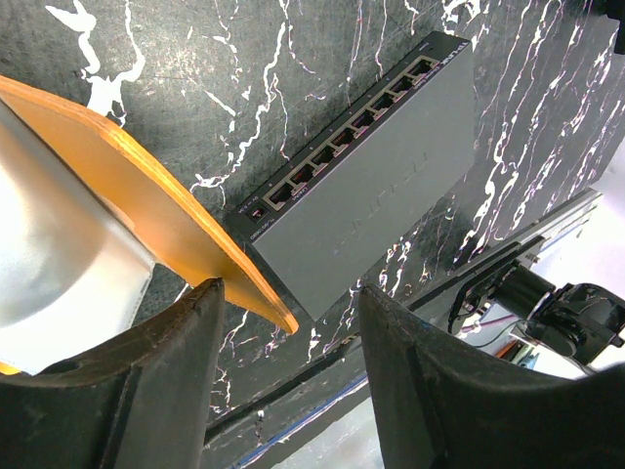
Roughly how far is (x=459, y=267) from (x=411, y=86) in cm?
30.1

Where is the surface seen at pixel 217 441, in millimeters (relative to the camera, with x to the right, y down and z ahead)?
(-77, 167, 335)

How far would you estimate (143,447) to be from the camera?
0.232 ft

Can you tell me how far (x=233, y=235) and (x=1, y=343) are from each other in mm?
110

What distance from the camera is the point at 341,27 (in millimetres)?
197

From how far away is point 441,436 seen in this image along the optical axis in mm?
67

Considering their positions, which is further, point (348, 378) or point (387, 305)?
point (348, 378)

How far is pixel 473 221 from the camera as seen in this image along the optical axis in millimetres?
430

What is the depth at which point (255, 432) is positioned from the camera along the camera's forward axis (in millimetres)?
371

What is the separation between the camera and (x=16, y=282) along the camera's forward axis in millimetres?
137

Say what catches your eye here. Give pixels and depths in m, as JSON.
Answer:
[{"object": "orange card holder", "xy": [134, 186], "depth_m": 0.121}]

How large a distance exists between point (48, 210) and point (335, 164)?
0.411 feet

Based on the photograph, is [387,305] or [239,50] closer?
[387,305]

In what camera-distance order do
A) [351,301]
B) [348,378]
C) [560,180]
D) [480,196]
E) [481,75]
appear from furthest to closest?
[560,180]
[348,378]
[480,196]
[351,301]
[481,75]

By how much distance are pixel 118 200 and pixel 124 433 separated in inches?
3.63

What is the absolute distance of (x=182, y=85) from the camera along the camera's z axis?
0.161 m

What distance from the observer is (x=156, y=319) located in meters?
0.102

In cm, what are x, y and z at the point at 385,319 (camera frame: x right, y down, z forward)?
(1.8, 2.1, 10.6)
